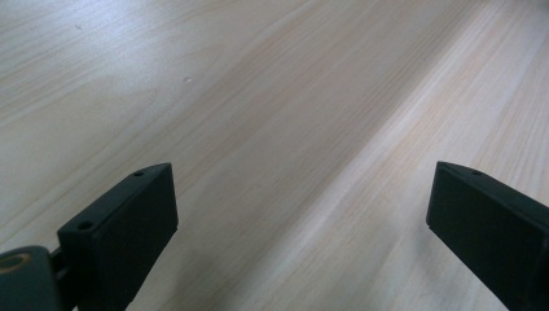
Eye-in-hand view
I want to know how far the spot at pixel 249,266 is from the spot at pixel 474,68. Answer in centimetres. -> 19.9 centimetres.
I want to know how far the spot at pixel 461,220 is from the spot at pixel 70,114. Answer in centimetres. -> 18.4 centimetres.
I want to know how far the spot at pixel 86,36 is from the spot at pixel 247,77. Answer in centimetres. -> 10.8 centimetres.
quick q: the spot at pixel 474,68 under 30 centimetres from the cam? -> Yep.
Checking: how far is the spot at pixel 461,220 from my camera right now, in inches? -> 3.3 inches.
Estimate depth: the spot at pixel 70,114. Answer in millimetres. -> 151 millimetres.
